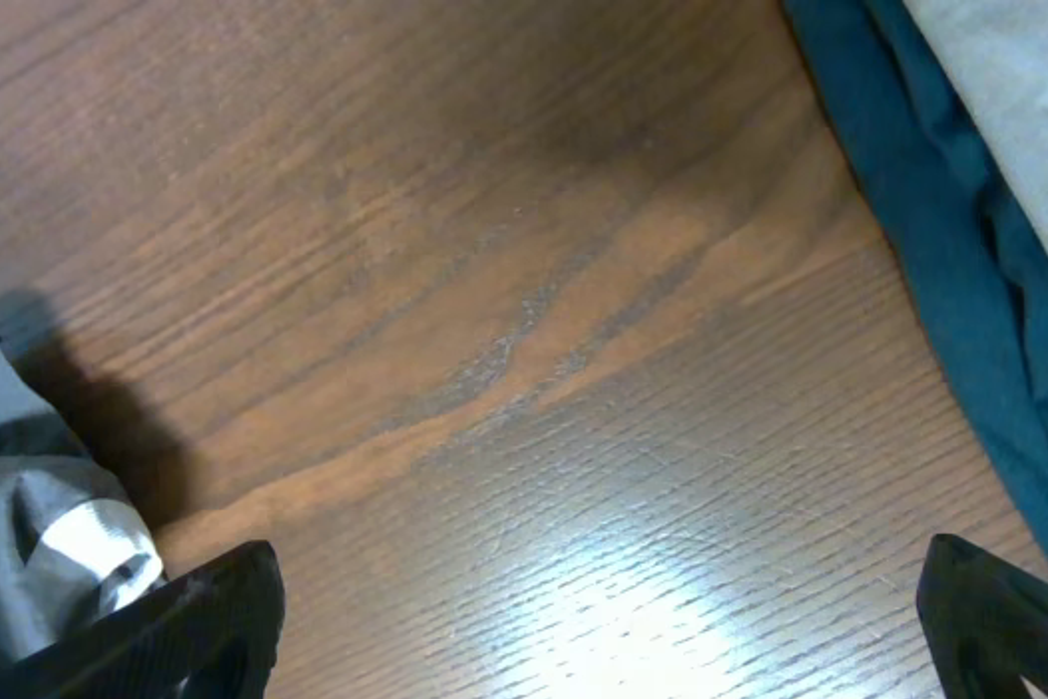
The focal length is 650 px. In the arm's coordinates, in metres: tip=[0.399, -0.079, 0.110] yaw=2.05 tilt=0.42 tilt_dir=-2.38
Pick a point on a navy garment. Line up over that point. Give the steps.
Navy garment: at (1043, 401)
Where the gripper would land: (643, 452)
Offset right in the image: about 0.120 m
Offset up in the image: about 0.020 m
Image right, in the arm's axes = (cos(yaw), sin(yaw)) = (cos(2.05), sin(2.05)) = (-0.461, 0.887)
Image up, in the arm's axes = (-sin(yaw), cos(yaw)) = (-0.887, -0.461)
Move = offset right * image right + offset up * image up = 0.120 * (-0.461, 0.887) + 0.020 * (-0.887, -0.461) = (-0.073, 0.097) m
Target = tip + move = (0.399, -0.079) + (-0.073, 0.097) = (0.326, 0.018) m
Length of the move = sqrt((-0.073)^2 + 0.097^2) = 0.121 m
Lined up to begin with (within 0.02 m)? 0.121 >= 0.02, so no
